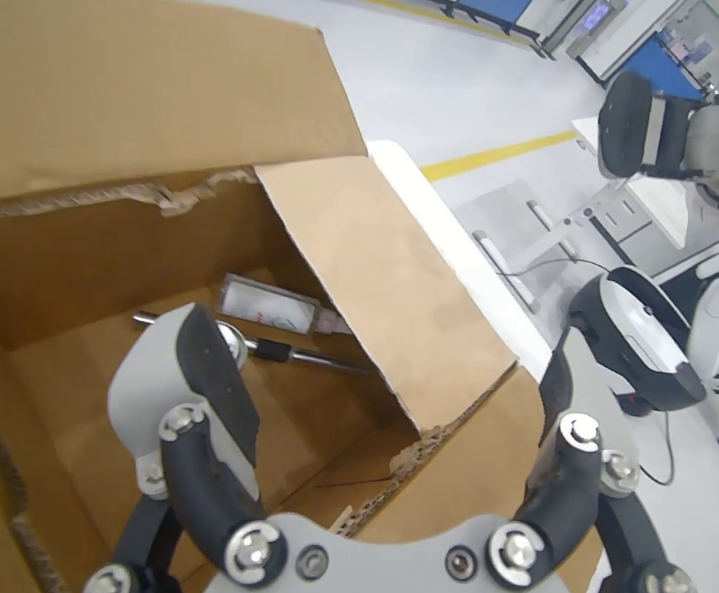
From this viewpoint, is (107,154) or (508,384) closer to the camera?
(107,154)

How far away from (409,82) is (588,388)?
251.1 cm

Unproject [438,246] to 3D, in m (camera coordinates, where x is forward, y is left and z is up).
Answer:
(0.580, -0.131, 0.082)

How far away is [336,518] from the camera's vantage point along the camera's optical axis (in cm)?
19.9

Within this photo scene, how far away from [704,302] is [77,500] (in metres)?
1.98

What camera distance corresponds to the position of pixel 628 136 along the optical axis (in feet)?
0.64

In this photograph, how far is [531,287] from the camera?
1.73 metres

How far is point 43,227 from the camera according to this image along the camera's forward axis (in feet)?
0.65

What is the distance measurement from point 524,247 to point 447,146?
2.419 ft

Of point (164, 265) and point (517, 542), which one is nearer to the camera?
point (517, 542)

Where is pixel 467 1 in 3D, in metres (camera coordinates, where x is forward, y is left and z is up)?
(3.188, -0.978, 2.730)

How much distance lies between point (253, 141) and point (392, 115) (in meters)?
1.90

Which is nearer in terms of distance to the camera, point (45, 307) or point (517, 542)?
point (517, 542)

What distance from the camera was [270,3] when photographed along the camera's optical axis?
1886 mm

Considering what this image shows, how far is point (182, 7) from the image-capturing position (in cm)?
24.8

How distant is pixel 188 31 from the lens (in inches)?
9.72

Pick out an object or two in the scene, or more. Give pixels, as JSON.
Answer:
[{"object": "clear flat packet", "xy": [267, 307]}]

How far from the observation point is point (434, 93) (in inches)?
90.43
